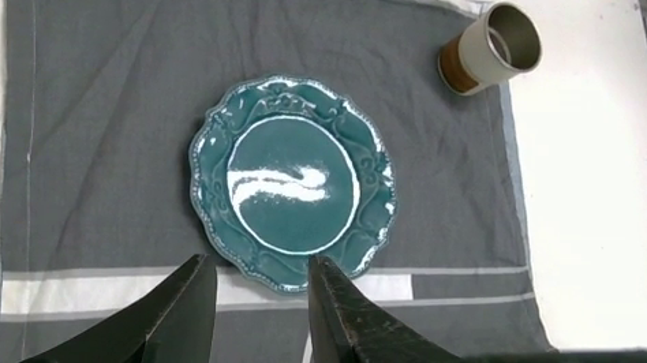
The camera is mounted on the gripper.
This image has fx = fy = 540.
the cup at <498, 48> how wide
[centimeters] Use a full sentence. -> The cup at <498, 48> is approximately 6.8 cm in width.
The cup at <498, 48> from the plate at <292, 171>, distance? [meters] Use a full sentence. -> The cup at <498, 48> and the plate at <292, 171> sit about 0.274 m from each other.
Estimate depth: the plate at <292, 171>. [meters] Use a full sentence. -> The depth of the plate at <292, 171> is 0.501 m.
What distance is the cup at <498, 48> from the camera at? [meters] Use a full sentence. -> Relative to the camera, the cup at <498, 48> sits at a depth of 0.575 m.
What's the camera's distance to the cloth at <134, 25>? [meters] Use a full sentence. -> In this image, the depth of the cloth at <134, 25> is roughly 0.470 m.
